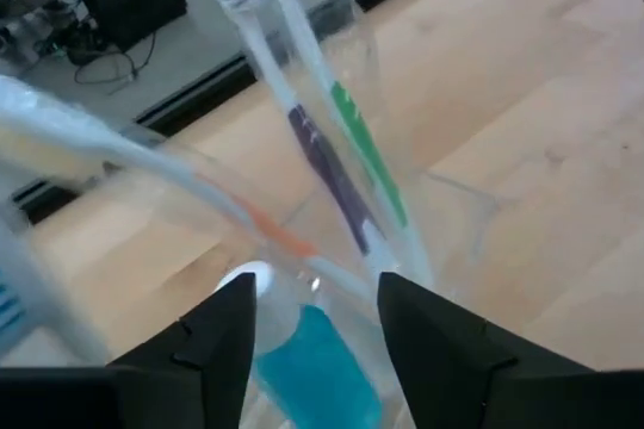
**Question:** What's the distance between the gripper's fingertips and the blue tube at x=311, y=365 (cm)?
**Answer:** 2.8

